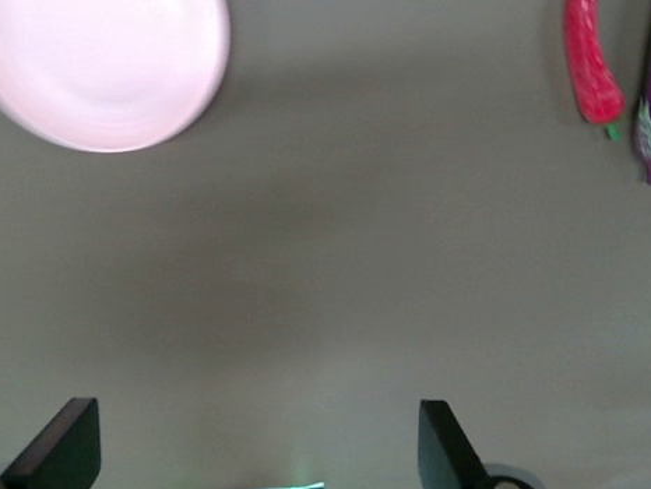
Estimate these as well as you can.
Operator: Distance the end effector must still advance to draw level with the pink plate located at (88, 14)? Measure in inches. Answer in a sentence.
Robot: Measured along the approach axis, the fingertips are short of the pink plate by 10.7 inches.
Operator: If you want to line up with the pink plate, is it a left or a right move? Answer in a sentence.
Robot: To bring the tool in line with the pink plate, nudge it left.
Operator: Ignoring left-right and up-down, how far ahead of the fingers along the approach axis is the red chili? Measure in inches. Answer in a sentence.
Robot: Projected onto the approach axis, the distance from the fingertips to the red chili comes to 11.4 inches.
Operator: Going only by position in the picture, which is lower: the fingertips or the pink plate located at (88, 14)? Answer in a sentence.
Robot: The fingertips are lower in the picture.
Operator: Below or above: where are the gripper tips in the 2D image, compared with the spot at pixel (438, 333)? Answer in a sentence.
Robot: In the 2D image, the gripper tips are below the spot at pixel (438, 333).
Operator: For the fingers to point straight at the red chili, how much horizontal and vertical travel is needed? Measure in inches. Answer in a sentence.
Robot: To face the red chili head-on, the hand should translate 9.9 inches right and 7.1 inches up.
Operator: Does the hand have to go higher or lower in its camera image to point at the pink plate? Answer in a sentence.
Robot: Seen from the hand camera, aiming at the pink plate calls for a shift up.
